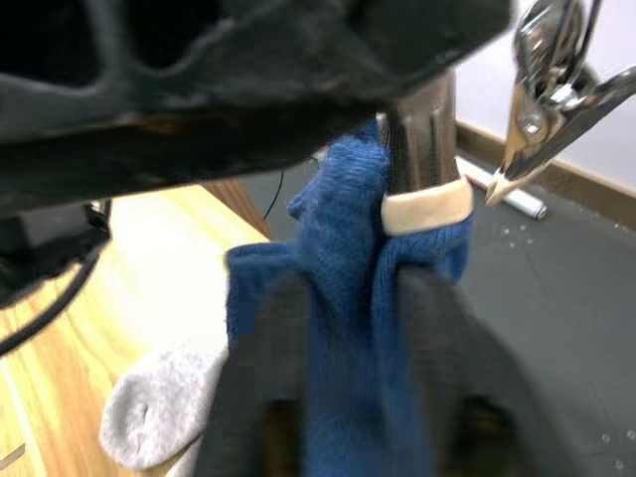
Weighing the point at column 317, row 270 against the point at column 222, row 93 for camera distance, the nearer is the point at column 222, row 93.
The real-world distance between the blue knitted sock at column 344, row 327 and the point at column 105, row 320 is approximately 0.320 meters.
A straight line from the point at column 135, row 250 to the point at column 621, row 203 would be 1.056 meters long.
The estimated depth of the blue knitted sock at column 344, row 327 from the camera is 0.098 meters.
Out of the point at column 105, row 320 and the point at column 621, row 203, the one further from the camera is the point at column 621, row 203.
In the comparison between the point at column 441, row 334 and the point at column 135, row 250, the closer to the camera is the point at column 441, row 334.
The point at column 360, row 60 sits 0.062 meters from the camera.
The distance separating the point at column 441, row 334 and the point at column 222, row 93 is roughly 0.057 meters.
